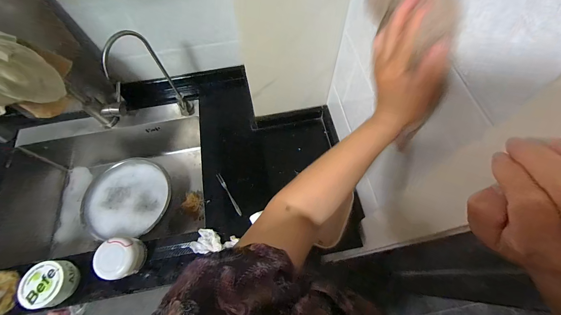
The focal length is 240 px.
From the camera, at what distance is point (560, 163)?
14.5 cm

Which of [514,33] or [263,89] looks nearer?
[514,33]

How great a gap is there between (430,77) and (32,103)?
71.7 centimetres

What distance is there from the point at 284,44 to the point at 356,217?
0.43m

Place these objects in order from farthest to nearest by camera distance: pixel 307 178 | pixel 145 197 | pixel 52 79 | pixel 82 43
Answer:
pixel 145 197 > pixel 82 43 > pixel 52 79 > pixel 307 178

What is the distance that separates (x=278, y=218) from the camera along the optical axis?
0.34 m

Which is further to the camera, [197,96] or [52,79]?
[197,96]

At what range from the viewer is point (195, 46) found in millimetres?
708

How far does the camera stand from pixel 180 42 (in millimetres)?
688

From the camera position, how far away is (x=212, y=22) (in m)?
0.69

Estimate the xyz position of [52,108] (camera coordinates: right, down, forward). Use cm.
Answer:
(-53.1, -11.4, 56.5)

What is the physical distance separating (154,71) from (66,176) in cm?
52.8

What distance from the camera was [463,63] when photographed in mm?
235

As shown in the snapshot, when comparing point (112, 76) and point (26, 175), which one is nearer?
point (112, 76)

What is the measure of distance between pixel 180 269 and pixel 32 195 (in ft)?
2.02

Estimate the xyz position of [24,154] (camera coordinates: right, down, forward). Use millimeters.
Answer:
(-787, -10, 745)

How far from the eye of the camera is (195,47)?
0.71 m

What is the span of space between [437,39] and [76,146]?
3.644ft

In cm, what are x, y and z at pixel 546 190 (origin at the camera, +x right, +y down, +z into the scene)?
(15.8, 2.0, 14.4)

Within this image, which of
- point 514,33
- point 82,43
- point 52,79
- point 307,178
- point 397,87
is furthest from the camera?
point 82,43

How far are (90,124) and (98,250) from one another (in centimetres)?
46.9

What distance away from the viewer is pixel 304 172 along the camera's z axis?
13.94 inches

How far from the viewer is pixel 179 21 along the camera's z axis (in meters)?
0.66
